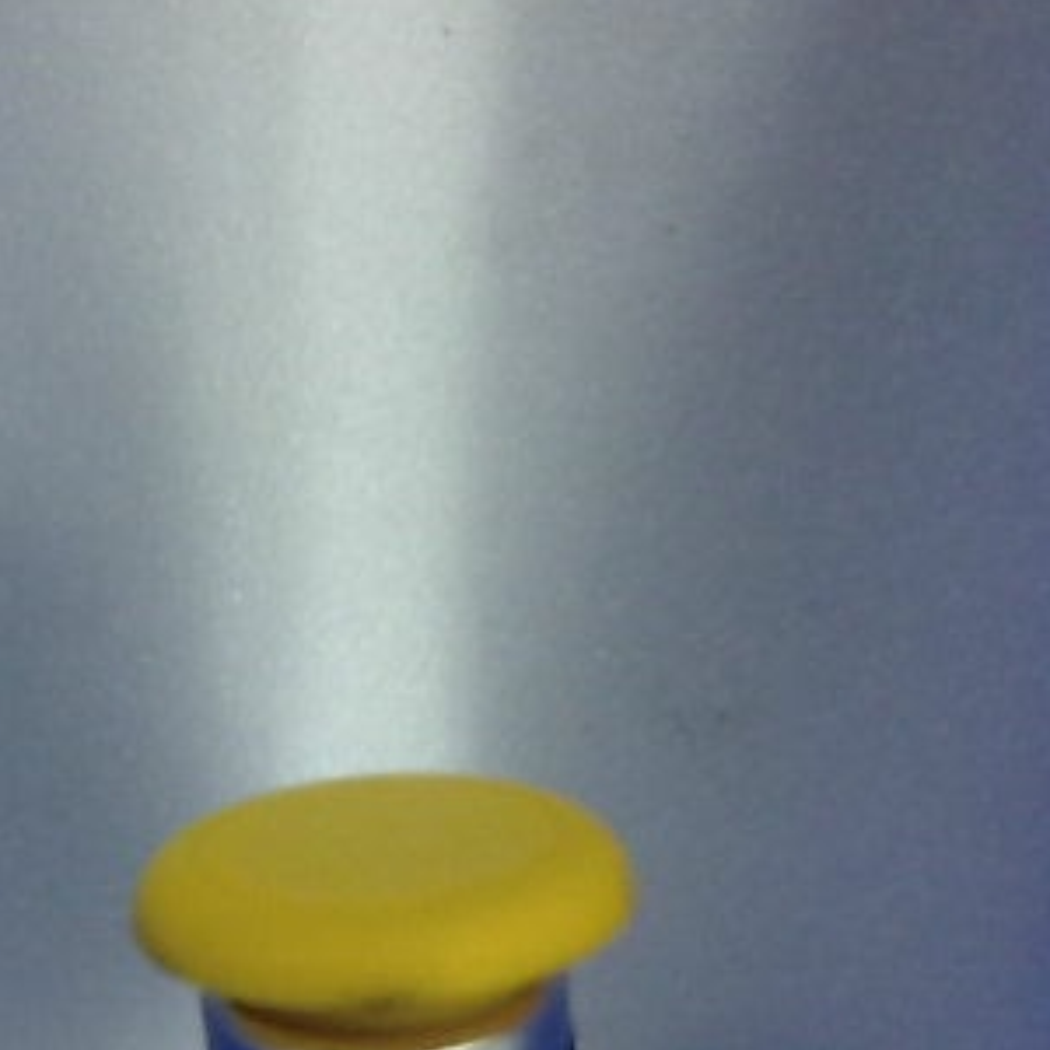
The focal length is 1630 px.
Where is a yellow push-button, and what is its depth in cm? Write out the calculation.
Position in the image: (383, 908)
Edge pixels: (138, 904), (628, 904)
Span in pixels = 628 - 138 = 490 px
Actual span ~ 4.0 cm
Distance from the camera = focal length * actual span / span in pixels = 1630 * 4.0 / 490 = 13.3 cm
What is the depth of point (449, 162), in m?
0.192
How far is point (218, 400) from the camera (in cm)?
19.8
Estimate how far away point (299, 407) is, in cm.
19.8
